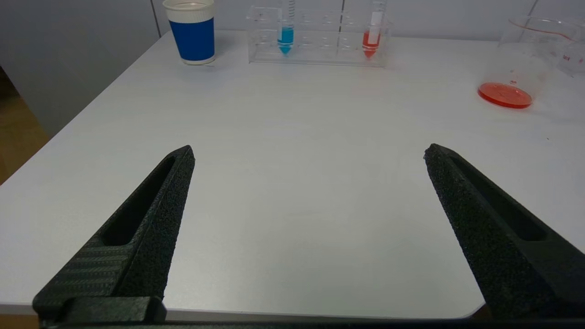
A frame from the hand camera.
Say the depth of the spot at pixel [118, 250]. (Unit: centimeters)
7.0cm.
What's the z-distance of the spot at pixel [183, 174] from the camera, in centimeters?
10.7cm.
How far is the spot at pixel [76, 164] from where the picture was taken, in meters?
0.315m.
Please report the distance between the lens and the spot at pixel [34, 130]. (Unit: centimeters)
154.5cm.
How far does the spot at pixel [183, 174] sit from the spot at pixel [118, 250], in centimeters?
4.0cm.
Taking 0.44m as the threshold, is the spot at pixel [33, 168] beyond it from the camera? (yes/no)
No.
